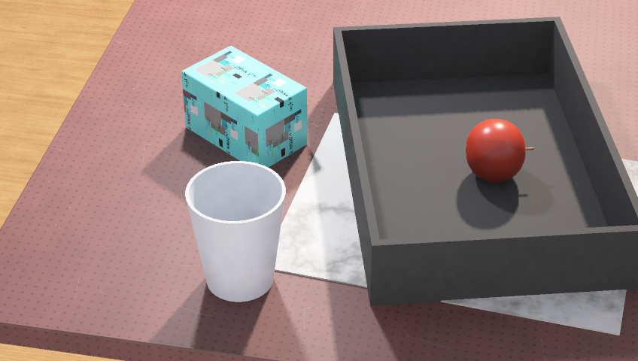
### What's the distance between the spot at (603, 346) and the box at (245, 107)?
1.4ft

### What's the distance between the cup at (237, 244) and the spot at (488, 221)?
0.9ft

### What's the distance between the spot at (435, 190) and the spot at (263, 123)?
0.6ft

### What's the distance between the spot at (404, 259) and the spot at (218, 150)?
1.0ft

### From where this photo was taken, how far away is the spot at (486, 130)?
4.6ft

